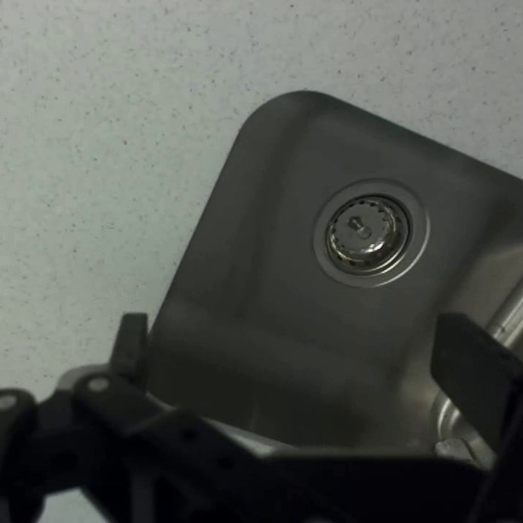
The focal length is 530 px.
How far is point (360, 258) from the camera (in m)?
0.563
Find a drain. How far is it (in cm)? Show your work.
Location: (367, 226)
Edge pixels: (326, 234), (407, 234)
Apparent span = 407 - 326 = 81 px
Physical span ≈ 8.5 cm
Depth = focal length × physical span / apparent span = 530 × 8.5 / 81 = 55.6 cm
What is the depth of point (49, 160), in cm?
35.1
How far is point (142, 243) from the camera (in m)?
0.374
